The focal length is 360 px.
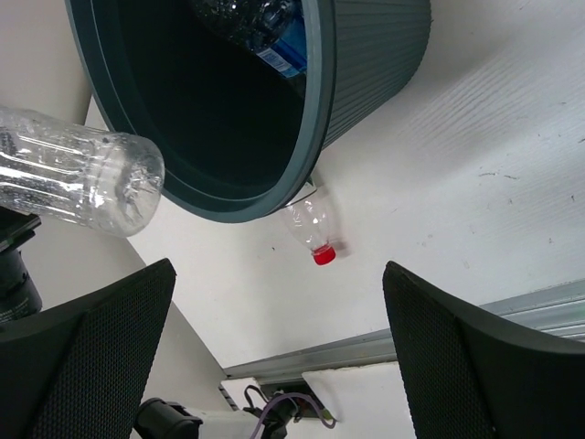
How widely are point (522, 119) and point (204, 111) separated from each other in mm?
299

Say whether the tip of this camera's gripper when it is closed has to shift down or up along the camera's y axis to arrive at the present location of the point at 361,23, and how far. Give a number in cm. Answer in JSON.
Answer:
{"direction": "up", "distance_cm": 13.3}

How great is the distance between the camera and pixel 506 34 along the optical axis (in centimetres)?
31.1

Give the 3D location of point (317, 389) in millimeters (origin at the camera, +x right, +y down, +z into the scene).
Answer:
(52, 346, 752)

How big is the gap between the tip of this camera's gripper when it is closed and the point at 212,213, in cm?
12.9

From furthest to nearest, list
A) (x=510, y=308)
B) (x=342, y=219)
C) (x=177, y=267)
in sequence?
1. (x=177, y=267)
2. (x=342, y=219)
3. (x=510, y=308)

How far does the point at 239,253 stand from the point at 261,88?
1.282ft

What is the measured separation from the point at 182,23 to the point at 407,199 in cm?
30.8

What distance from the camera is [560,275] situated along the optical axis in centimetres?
37.2

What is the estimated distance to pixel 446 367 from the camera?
0.286 feet

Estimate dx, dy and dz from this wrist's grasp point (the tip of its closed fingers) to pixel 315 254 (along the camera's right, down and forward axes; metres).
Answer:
(0.039, 0.026, 0.363)

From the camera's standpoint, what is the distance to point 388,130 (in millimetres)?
415

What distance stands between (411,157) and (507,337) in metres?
0.367

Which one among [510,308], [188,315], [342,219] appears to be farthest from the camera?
[188,315]

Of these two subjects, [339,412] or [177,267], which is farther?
[177,267]

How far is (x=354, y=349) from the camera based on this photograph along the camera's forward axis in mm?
634

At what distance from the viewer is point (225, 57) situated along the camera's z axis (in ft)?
1.160

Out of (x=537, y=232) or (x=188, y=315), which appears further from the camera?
(x=188, y=315)

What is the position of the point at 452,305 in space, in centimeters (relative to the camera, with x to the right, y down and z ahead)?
(4.4, 2.2, 9.7)

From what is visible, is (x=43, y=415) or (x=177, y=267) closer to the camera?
(x=43, y=415)

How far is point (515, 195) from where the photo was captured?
0.364 m

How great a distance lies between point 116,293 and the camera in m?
0.105

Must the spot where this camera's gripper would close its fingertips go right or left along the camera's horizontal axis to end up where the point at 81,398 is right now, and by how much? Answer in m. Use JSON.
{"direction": "left", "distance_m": 0.045}

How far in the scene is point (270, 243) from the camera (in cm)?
63.6

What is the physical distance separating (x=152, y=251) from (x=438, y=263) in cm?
74.3

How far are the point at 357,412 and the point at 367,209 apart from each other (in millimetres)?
448

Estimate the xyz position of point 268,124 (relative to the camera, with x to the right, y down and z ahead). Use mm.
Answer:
(-25, -102, 363)
